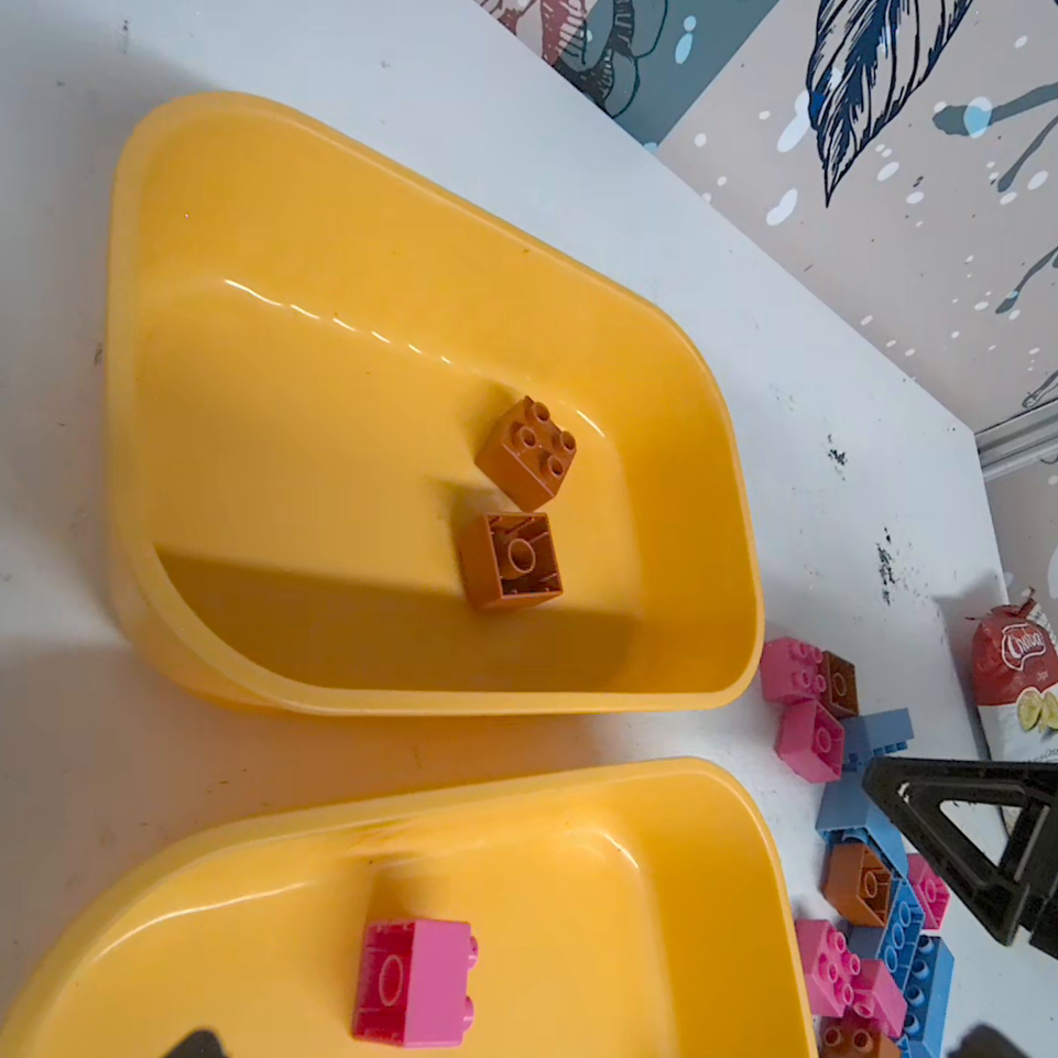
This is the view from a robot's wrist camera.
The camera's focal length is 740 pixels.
Assuming the pink lego at (x=418, y=955) and the blue lego at (x=925, y=988) were identical in real size, which would cover more pixels, the blue lego at (x=925, y=988) or the pink lego at (x=418, y=955)?
Options: the blue lego | the pink lego
=> the pink lego
If a fog effect that thickens with distance were added to this image, which of the pink lego at (x=418, y=955) or the blue lego at (x=925, y=988) would stay more clearly visible?
Options: the blue lego | the pink lego
=> the pink lego
For the blue lego at (x=925, y=988) to have a smaller x coordinate than the small brown lego at (x=529, y=450), which way must the x-axis increase across the image: right or left?
Options: left | right
=> left
If this photo were flipped horizontally, which side of the pink lego at (x=418, y=955) would the blue lego at (x=925, y=988) appear on, left or right?
Options: left | right
=> left
If y grows downward from the top of the photo, does the pink lego at (x=418, y=955) have a smaller y than the small brown lego at (x=529, y=450)?
Options: yes | no
=> no
